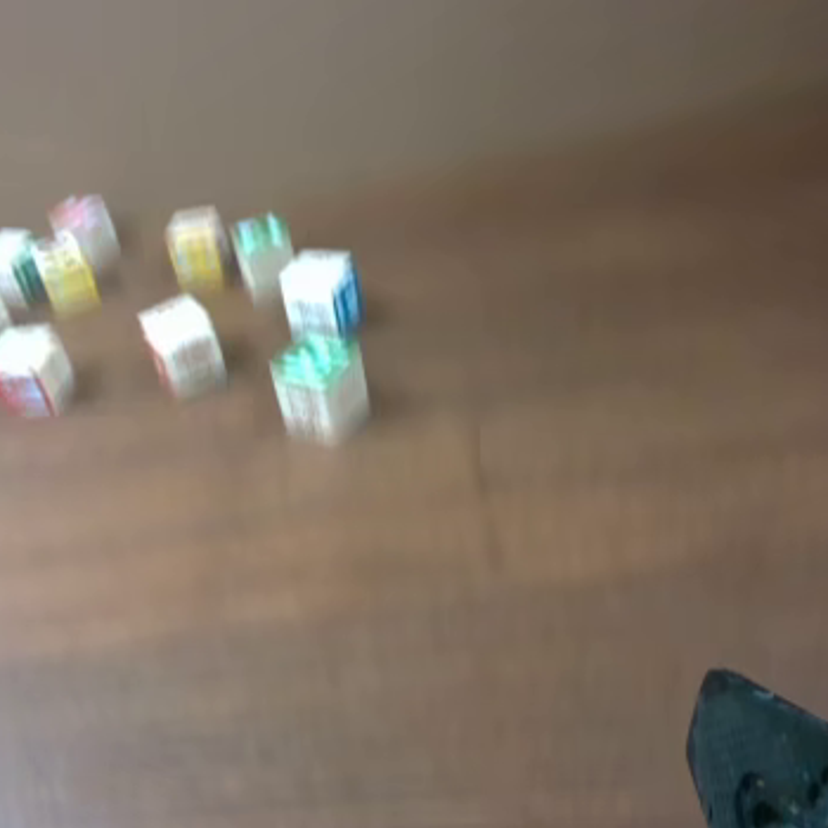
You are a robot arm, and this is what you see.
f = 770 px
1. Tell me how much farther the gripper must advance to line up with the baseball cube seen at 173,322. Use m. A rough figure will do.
0.31 m
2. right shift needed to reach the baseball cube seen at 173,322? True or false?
false
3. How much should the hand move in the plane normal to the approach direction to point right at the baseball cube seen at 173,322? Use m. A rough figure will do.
0.08 m to the left and 0.04 m down
